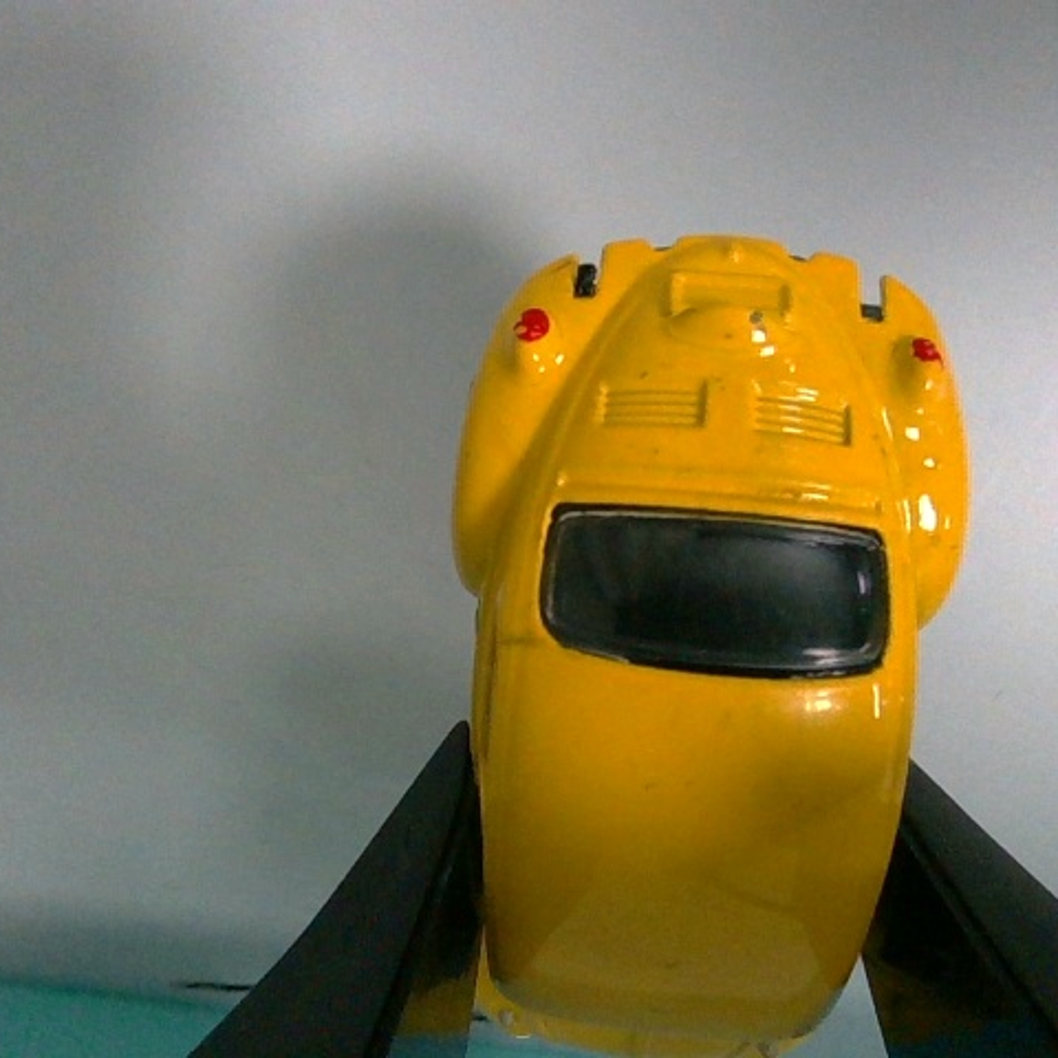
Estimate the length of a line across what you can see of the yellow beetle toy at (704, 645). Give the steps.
Physical size ~ 3.6 cm
Endpoints: (479, 645), (915, 645)
Size in the image = 915 - 479 = 436 px
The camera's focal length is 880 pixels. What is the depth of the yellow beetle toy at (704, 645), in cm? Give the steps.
Depth = focal length * physical size / size in the image = 880 * 3.6 / 436 = 7.3 cm
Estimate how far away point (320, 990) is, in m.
0.06
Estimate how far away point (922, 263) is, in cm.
14.9
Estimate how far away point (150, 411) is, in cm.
16.2
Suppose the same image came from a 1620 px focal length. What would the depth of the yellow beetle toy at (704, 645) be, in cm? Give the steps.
Depth = focal length * physical size / size in the image = 1620 * 3.6 / 436 = 13.4 cm
